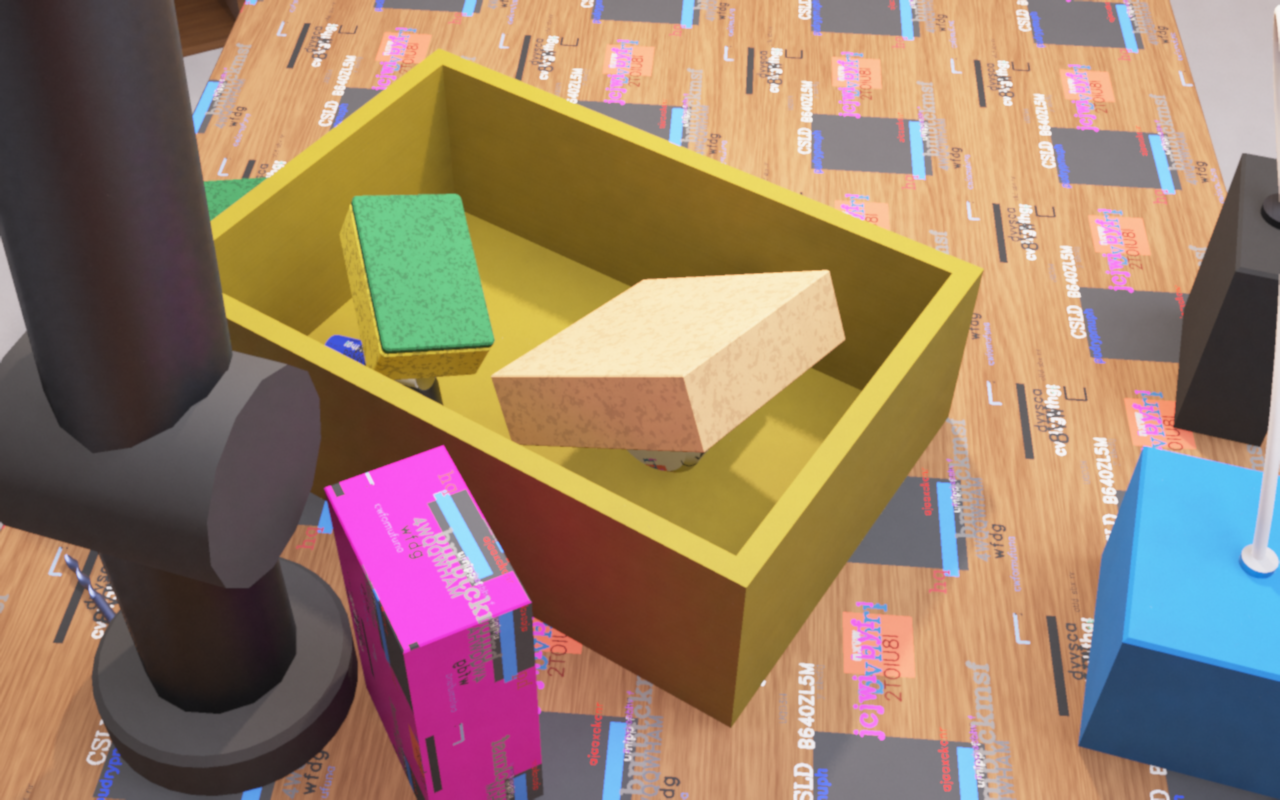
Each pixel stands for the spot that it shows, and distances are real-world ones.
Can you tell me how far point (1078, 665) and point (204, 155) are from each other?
0.69m

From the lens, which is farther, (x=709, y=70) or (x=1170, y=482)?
(x=709, y=70)

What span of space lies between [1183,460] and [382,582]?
1.353 feet

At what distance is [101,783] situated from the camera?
29.61 inches

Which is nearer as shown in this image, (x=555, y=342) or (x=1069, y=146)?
(x=555, y=342)

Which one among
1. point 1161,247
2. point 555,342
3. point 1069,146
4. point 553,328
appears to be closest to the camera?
point 555,342

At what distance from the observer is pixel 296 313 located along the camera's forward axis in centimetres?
94.5

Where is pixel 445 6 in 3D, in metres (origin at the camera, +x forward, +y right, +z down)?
(1.232, -0.157, -0.317)

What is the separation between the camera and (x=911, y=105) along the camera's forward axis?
1148 mm

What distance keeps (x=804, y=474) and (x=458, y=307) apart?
9.01 inches

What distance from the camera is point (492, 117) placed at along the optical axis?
97.4 centimetres

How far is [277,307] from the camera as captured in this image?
36.44 inches

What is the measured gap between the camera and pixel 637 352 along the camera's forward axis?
0.77 metres

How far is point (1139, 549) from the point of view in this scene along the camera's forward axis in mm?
740

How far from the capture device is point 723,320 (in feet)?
2.57

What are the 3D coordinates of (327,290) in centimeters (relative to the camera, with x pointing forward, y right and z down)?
(96.3, -19.7, -6.9)

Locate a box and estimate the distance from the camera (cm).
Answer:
(440,631), 62.2 cm

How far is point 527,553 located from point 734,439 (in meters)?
0.18
